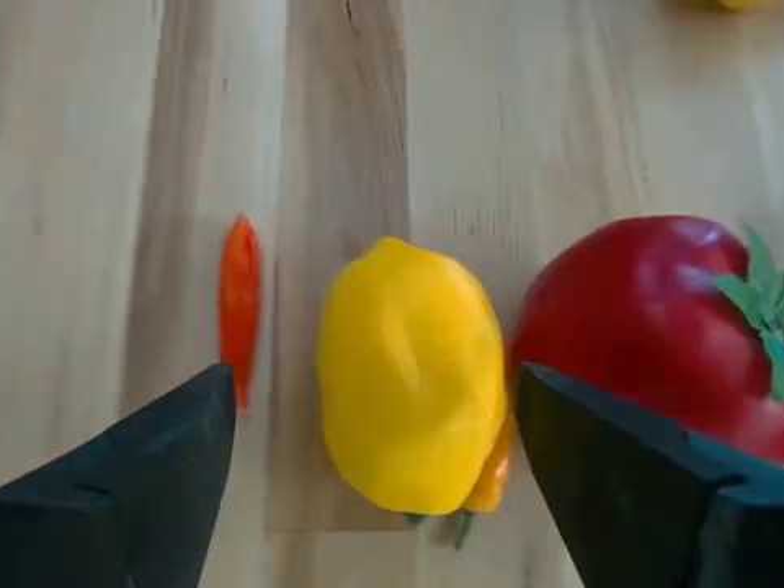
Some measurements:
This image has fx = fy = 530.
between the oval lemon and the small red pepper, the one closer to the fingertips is the oval lemon.
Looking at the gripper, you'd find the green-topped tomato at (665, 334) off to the right in this shot.
